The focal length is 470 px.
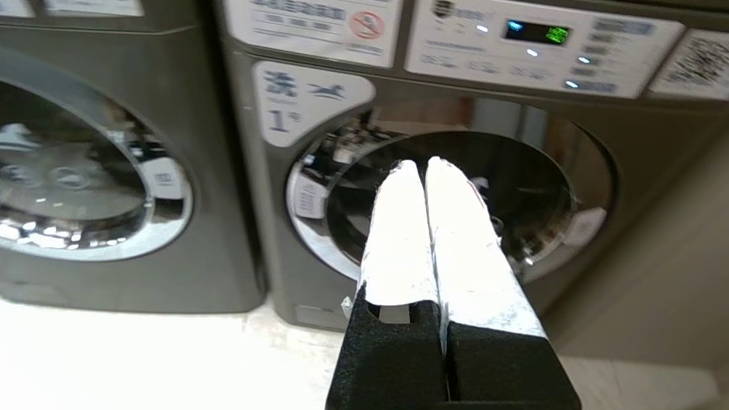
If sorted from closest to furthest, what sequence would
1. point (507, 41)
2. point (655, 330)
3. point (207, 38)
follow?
point (507, 41)
point (207, 38)
point (655, 330)

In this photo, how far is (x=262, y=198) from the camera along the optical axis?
2.714 ft

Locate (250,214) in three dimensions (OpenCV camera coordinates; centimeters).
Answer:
(-22.7, 1.9, 95.6)

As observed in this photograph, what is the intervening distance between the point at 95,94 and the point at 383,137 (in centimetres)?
39.7

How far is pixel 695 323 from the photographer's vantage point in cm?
106.5

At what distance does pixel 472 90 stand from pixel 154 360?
1.047 m

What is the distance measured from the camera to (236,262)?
106.2cm

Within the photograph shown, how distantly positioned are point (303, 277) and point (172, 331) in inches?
17.43

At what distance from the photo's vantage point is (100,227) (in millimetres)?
934

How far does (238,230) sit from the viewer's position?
3.210 feet

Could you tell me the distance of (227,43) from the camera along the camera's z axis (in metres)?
0.578

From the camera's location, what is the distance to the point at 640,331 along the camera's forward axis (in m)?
1.113

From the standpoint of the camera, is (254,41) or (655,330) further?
(655,330)

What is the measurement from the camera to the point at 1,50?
59.2 centimetres

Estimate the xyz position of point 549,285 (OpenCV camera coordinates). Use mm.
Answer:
(398, 173, 1004)

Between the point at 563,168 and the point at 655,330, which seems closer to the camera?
the point at 563,168

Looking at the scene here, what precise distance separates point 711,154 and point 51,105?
0.977 meters

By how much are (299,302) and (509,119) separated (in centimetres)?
72.7

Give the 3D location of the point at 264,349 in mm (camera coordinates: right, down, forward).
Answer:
(-255, 368, 1227)

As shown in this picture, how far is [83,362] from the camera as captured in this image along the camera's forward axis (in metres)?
1.183

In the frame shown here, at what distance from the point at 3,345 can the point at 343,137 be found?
1.088 meters

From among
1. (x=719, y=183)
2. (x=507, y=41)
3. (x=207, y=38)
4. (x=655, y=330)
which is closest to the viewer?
(x=507, y=41)

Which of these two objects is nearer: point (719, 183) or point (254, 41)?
point (254, 41)
